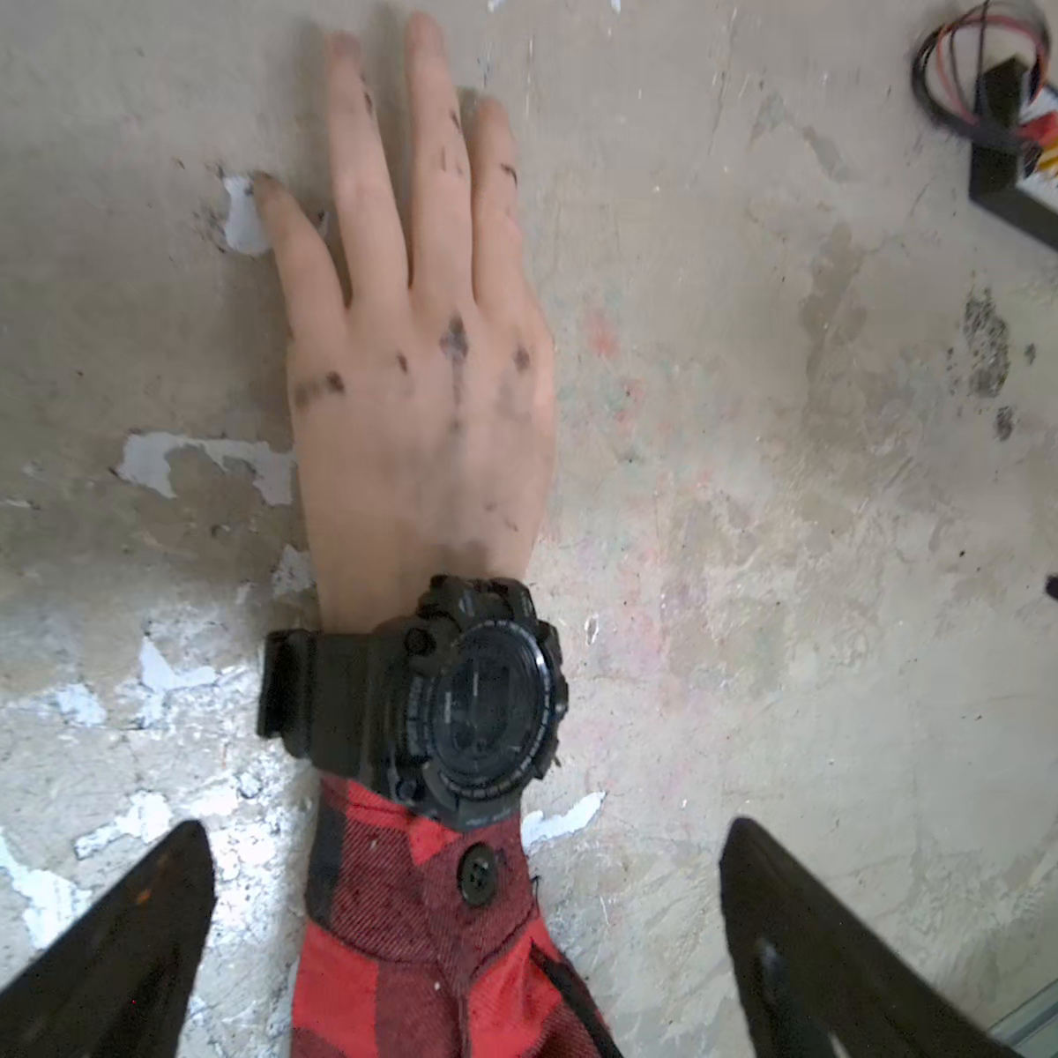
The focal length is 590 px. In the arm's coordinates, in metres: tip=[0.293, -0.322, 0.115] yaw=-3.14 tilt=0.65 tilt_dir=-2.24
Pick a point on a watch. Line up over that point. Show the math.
Watch: at (459, 707)
Going straight down, the gripper lands at: (403, 775)
Gap right in the image ~ 0.014 m
Gap up in the image ~ 0.011 m
Image right, in the arm's axes = (cos(yaw), sin(yaw)) = (cos(-3.14), sin(-3.14)) = (-1.000, -0.002)
Image up, in the arm's axes = (-sin(yaw), cos(yaw)) = (0.002, -1.000)
Move = gap right * image right + gap up * image up = 0.014 * (-1.000, -0.002) + 0.011 * (0.002, -1.000) = (-0.014, -0.011) m
New position = tip + move = (0.293, -0.322) + (-0.014, -0.011) = (0.279, -0.333) m
Length of the move = sqrt((-0.014)**2 + (-0.011)**2) = 0.018 m
Lined up already (within 0.02 m)? 0.018 < 0.02, so yes
